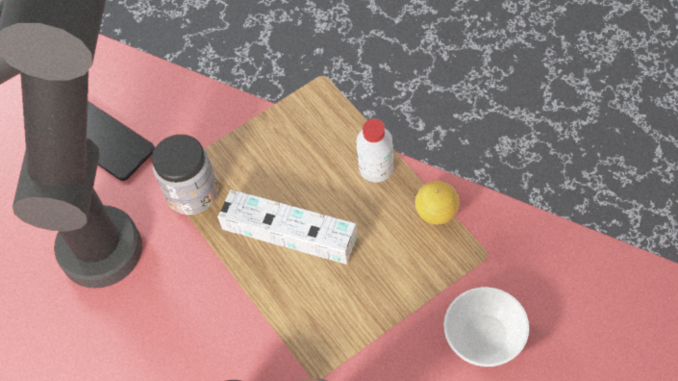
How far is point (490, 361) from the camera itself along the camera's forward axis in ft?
4.18

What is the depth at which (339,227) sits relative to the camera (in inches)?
53.41

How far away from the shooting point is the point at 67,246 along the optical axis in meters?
1.38

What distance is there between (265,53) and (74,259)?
136.4 cm

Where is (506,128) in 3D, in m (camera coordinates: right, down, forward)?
(0.412, -0.153, 2.477)

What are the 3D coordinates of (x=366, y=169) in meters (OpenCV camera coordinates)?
(0.039, -0.029, 1.408)

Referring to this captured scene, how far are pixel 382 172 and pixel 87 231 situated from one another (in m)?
0.41

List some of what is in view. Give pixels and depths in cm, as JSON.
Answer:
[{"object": "phone", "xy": [116, 143], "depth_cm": 148.6}, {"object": "box", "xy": [288, 226], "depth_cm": 136.3}, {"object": "bowl", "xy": [486, 326], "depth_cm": 130.8}, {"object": "jar", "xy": [185, 174], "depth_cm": 133.9}]

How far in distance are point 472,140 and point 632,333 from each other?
1214 millimetres

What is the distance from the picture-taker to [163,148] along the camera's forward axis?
136.2 centimetres

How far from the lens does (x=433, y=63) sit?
259.1 centimetres

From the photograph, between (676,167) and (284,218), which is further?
(676,167)

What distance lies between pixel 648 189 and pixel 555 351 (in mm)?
1187

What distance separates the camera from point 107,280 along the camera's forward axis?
1363 millimetres

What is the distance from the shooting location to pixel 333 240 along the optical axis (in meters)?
1.35

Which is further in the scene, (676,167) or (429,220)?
(676,167)

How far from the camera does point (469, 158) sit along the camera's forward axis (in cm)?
244.3

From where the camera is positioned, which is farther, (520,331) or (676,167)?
(676,167)
